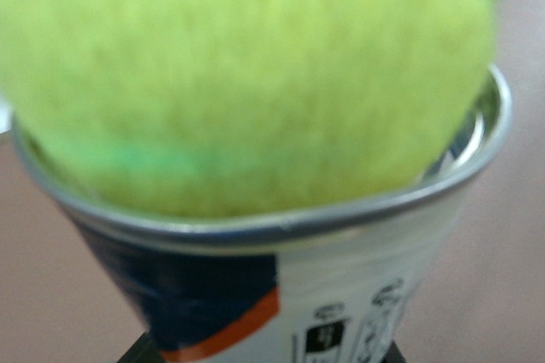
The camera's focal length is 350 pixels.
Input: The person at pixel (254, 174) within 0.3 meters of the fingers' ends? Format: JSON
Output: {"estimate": null}
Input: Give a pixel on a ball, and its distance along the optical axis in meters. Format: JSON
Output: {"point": [242, 92], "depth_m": 0.115}
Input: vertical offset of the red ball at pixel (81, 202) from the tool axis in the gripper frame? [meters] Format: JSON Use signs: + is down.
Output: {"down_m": null}
